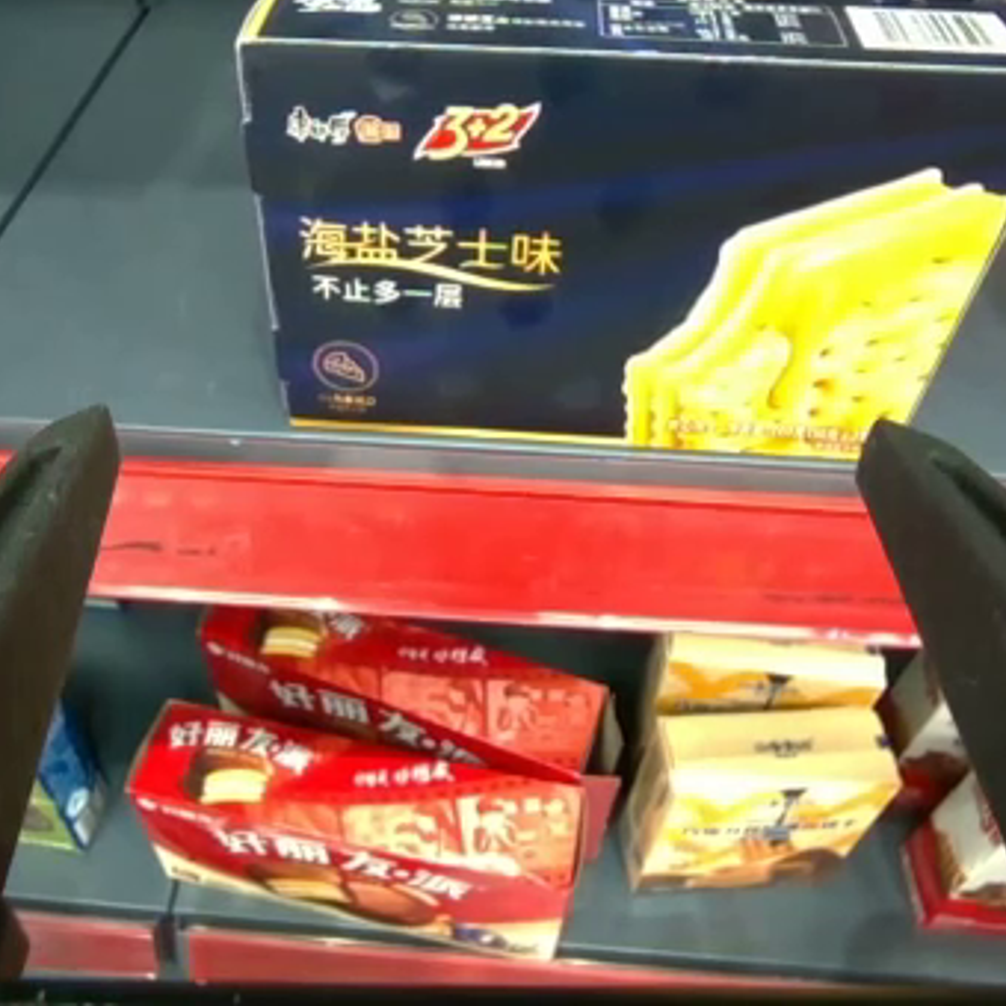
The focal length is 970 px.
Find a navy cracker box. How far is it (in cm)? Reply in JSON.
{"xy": [640, 205], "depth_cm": 19.7}
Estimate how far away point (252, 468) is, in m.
0.248
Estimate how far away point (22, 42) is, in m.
0.406
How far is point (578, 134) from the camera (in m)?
0.187
